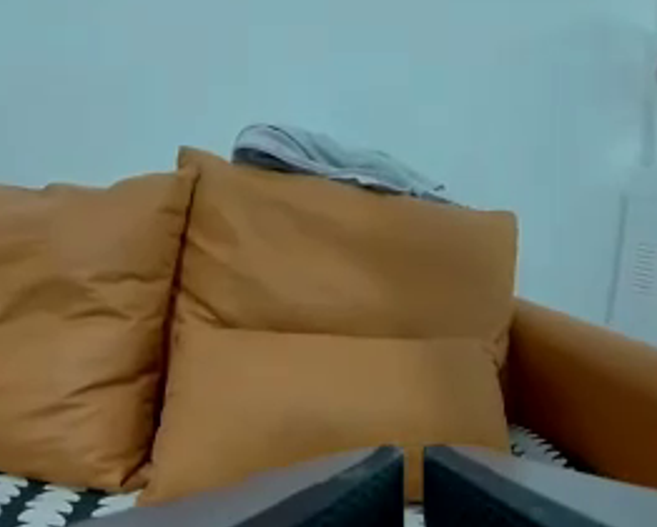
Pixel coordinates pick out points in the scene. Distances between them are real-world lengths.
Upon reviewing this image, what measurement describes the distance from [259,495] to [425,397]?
0.285 metres

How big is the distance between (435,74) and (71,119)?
56.8 cm

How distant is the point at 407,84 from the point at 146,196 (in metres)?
0.422

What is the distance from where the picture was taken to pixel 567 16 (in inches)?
22.55

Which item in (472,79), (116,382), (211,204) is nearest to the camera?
(116,382)

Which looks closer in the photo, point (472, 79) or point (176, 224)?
point (176, 224)

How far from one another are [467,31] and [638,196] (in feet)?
1.641

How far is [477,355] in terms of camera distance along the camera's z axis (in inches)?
15.43

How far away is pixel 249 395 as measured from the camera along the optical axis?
310 mm

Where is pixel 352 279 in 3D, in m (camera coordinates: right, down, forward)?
(0.026, 0.018, 0.420)

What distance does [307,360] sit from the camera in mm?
346

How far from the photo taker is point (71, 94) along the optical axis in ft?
1.654

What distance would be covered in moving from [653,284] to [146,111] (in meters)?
0.964

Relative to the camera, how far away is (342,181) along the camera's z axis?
1.505 ft

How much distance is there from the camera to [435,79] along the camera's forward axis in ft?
1.875

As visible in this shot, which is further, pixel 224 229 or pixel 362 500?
pixel 224 229

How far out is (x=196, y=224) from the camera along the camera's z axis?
434mm

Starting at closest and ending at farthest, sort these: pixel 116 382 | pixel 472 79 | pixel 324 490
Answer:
pixel 324 490, pixel 116 382, pixel 472 79

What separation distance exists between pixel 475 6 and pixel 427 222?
0.438 m

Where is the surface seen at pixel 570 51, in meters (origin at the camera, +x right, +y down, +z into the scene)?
(0.457, -0.426, 0.586)

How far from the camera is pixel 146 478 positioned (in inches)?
12.24

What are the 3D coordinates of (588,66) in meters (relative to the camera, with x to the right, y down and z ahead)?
(0.504, -0.406, 0.593)

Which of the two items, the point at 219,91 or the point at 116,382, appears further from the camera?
the point at 219,91
